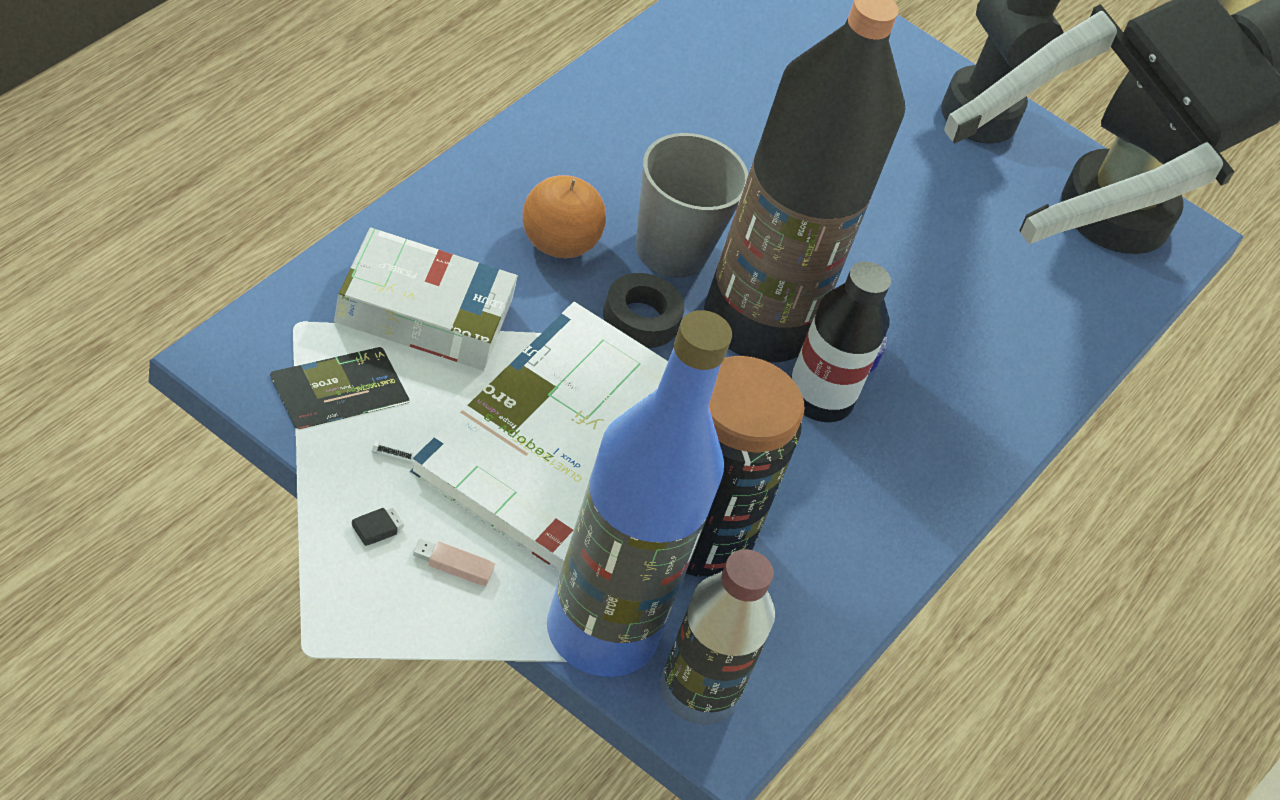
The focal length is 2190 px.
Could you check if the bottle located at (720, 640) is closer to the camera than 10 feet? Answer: Yes
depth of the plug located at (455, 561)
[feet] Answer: 4.8
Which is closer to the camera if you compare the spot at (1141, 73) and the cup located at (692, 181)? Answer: spot at (1141, 73)
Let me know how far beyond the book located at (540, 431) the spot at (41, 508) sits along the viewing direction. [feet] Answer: 2.6
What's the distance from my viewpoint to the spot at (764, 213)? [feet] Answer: 5.1
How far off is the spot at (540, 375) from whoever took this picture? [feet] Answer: 5.2
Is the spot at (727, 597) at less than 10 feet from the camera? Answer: Yes
